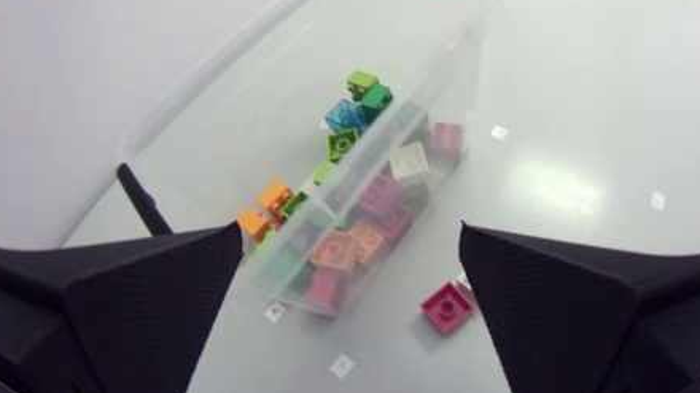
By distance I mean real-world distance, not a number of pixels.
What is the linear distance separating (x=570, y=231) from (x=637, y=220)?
7.7 centimetres

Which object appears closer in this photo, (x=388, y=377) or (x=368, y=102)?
(x=388, y=377)

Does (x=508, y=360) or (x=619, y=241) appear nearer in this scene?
(x=508, y=360)

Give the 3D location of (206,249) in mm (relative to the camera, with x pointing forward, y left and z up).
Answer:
(85, 36, -14)

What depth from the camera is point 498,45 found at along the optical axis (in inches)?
16.96

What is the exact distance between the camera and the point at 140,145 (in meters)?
0.249

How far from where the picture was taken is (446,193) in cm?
34.7

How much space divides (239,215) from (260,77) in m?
0.139

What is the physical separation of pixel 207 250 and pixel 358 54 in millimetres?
341

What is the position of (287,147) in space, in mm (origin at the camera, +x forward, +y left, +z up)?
(362, 64, 50)

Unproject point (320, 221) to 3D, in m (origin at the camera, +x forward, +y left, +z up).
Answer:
(0.167, 0.014, -0.012)

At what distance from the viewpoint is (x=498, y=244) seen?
84 mm

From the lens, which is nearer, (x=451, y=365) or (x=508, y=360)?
(x=508, y=360)

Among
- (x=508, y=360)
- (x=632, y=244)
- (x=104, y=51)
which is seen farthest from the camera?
(x=104, y=51)

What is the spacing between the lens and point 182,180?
0.944 feet

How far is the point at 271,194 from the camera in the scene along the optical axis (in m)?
0.358

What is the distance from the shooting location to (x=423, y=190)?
1.013ft

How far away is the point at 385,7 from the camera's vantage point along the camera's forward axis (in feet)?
1.003

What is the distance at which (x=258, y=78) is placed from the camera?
0.304m

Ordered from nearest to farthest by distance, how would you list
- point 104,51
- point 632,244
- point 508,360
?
1. point 508,360
2. point 632,244
3. point 104,51

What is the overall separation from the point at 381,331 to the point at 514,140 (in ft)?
0.771

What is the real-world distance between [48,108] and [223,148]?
337 millimetres

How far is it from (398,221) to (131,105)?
459 millimetres
